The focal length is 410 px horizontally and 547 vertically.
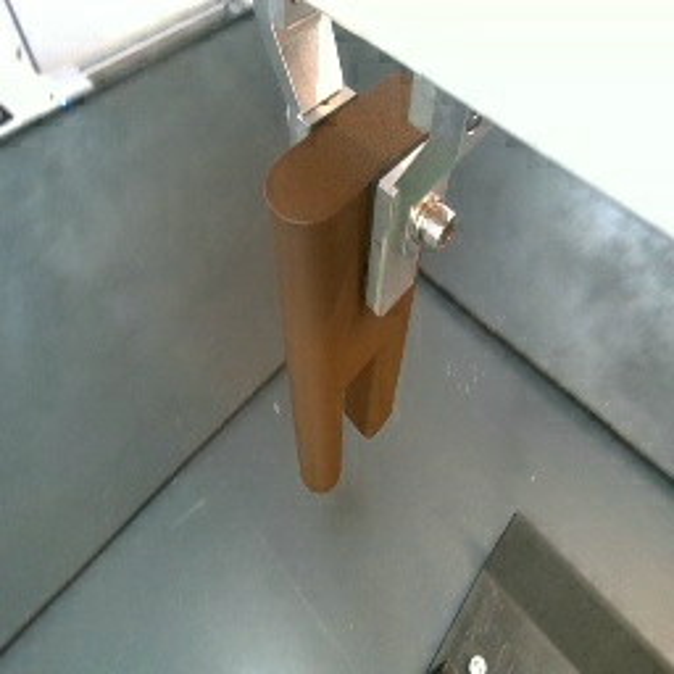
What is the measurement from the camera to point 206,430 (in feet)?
1.128

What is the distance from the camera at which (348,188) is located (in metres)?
0.126

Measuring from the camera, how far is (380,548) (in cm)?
31.1

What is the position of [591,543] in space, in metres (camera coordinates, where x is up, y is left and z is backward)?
(-0.116, -0.199, -0.311)

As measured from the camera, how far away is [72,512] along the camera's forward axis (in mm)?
294

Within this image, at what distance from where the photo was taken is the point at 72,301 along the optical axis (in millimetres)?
291

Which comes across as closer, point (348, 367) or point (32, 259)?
point (348, 367)

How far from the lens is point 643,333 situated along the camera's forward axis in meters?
0.336

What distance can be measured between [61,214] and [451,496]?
330mm

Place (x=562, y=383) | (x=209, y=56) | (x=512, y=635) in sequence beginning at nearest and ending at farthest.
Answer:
(x=512, y=635) → (x=209, y=56) → (x=562, y=383)

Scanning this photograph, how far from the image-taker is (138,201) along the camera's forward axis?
0.312m

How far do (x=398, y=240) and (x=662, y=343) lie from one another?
316mm

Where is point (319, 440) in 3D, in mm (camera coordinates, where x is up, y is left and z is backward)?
(-38, 5, -206)

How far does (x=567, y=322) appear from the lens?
36.3cm

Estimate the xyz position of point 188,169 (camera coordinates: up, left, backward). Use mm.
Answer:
(103, 114, -331)

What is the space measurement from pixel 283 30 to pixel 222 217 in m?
0.233

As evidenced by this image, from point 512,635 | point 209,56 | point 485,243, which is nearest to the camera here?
point 512,635

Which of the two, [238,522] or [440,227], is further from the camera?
[238,522]

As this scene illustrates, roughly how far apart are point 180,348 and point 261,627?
0.169 metres

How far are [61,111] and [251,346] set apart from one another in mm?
189

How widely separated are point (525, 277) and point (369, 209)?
0.988 feet

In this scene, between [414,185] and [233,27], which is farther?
[233,27]

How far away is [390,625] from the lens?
287mm
